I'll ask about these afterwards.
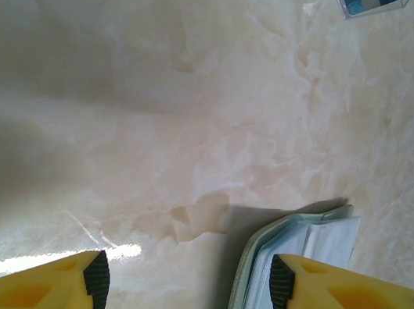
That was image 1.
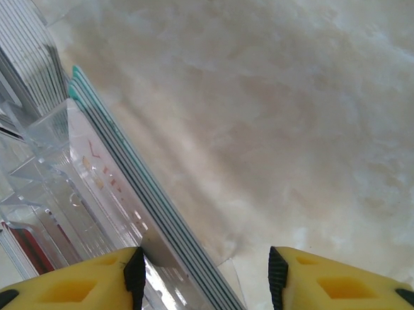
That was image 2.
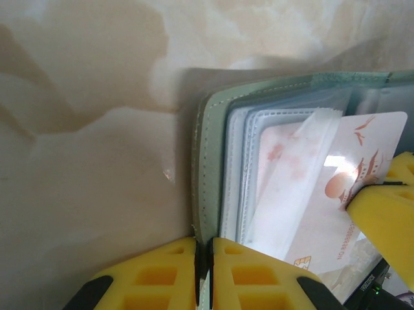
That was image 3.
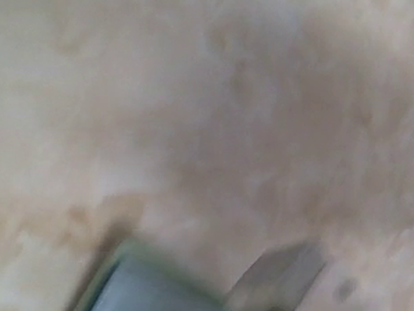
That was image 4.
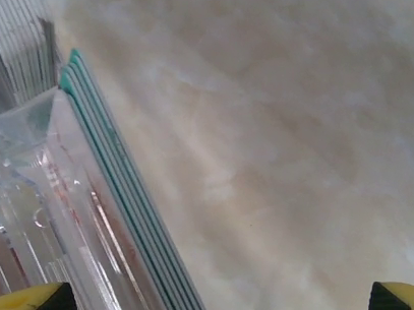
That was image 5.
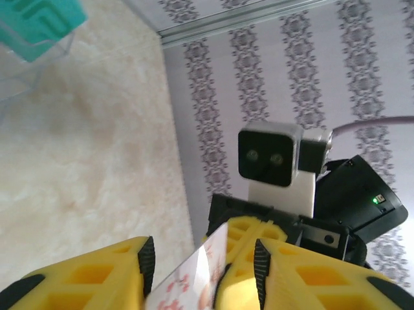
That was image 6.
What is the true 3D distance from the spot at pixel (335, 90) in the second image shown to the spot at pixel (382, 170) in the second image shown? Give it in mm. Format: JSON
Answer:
{"value_mm": 61}
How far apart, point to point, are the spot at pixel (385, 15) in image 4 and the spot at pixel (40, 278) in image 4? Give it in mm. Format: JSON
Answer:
{"value_mm": 305}
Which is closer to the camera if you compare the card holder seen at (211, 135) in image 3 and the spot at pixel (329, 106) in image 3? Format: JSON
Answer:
{"value": "card holder seen at (211, 135) in image 3"}
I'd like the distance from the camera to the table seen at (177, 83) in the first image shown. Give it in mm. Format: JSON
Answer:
{"value_mm": 133}
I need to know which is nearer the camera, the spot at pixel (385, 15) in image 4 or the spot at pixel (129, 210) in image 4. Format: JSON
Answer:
{"value": "spot at pixel (129, 210) in image 4"}
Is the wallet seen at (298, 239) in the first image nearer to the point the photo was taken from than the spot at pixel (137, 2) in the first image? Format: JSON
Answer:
{"value": false}
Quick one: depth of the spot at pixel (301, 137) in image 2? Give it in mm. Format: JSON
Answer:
{"value_mm": 184}
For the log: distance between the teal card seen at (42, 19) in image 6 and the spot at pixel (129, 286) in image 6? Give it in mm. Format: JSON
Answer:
{"value_mm": 180}
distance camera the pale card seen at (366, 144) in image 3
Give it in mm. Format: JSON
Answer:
{"value_mm": 99}
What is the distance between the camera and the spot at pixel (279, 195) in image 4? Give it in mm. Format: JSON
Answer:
{"value_mm": 328}
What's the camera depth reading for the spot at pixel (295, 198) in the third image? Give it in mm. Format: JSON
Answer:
{"value_mm": 98}
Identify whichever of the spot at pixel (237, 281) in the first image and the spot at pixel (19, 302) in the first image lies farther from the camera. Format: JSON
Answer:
{"value": "spot at pixel (237, 281) in the first image"}
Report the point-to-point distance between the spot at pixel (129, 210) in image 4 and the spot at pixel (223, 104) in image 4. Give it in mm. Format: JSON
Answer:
{"value_mm": 77}
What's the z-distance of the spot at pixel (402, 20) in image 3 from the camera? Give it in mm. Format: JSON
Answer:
{"value_mm": 147}
